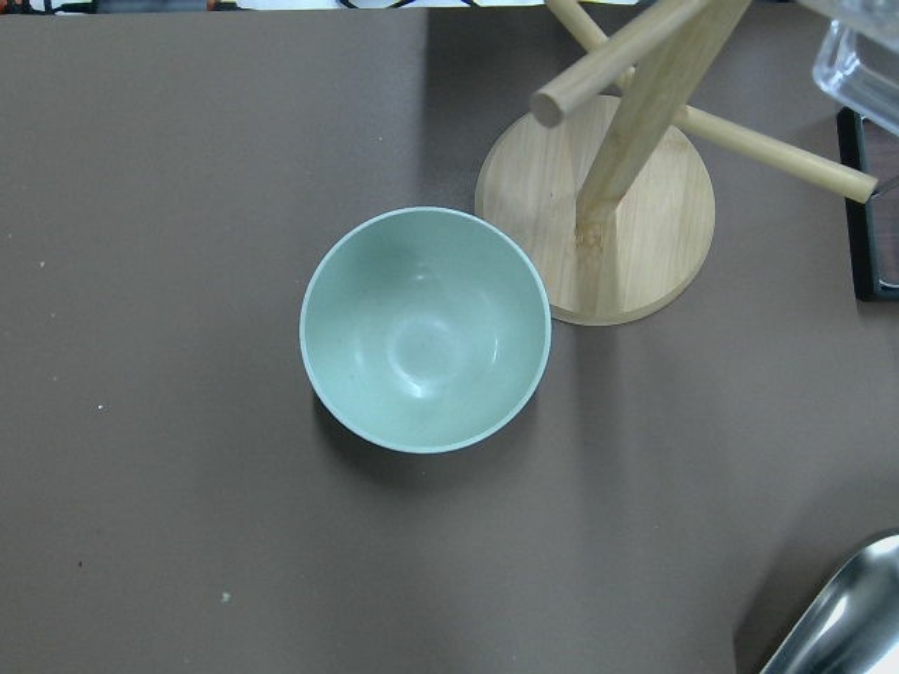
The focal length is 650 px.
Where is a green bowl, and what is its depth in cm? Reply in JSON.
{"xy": [426, 326], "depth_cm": 39.6}
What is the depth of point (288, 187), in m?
0.422
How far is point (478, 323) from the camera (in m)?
0.391
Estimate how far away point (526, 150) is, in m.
0.414
